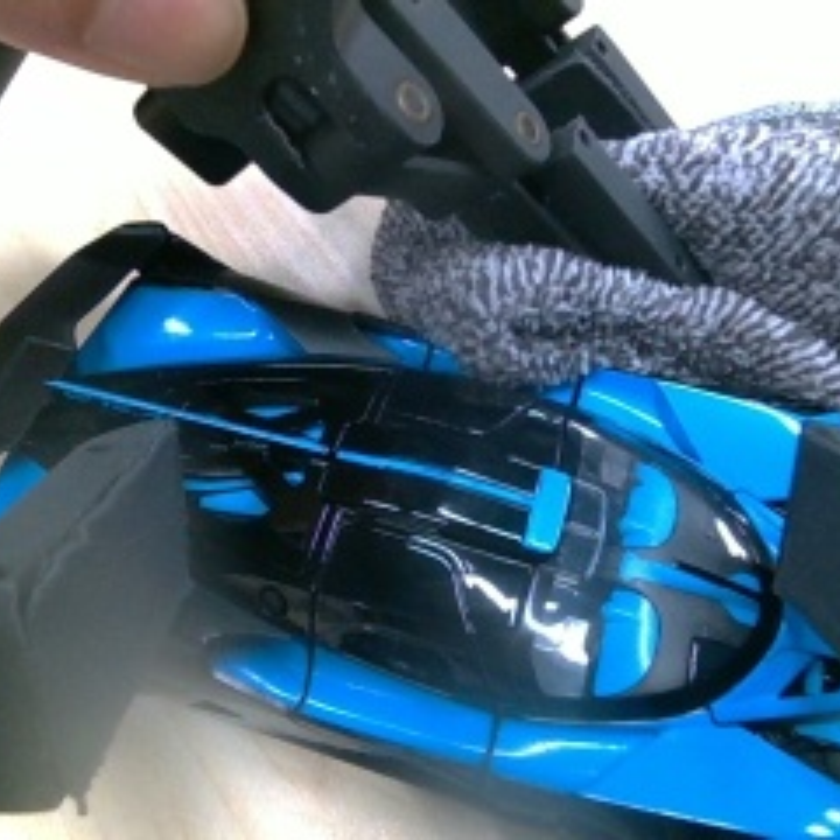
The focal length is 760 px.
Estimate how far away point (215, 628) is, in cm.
9.9
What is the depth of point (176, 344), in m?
0.123
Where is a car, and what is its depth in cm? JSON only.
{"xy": [491, 617], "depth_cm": 9.4}
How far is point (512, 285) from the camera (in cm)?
11.5
